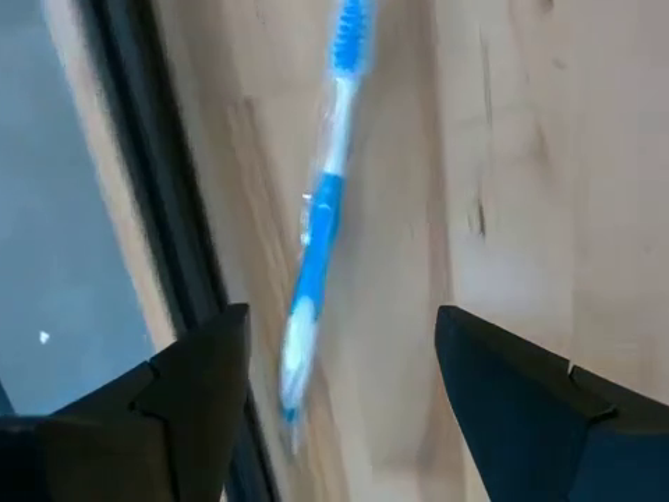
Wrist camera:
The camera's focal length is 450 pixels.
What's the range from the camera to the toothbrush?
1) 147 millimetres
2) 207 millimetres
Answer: 1
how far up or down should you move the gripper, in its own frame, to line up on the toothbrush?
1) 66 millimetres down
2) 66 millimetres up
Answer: 2
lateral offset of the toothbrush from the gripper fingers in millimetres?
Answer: 4 millimetres right.
